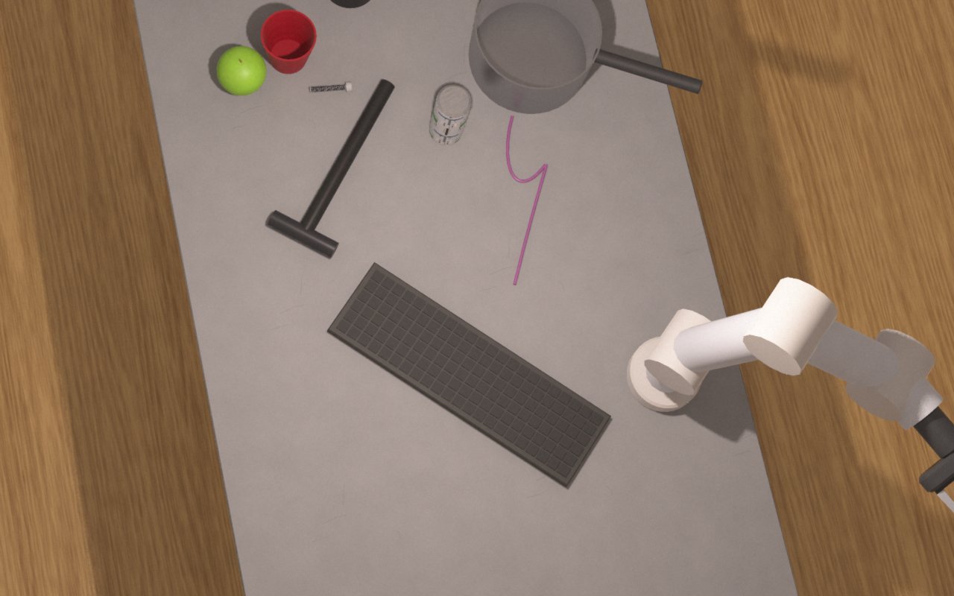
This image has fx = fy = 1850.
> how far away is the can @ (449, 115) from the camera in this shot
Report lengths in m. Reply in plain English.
Depth: 2.80 m.
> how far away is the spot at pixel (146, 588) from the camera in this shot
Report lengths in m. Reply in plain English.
Depth: 3.41 m.
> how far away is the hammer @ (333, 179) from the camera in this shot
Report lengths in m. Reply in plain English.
Depth: 2.87 m.
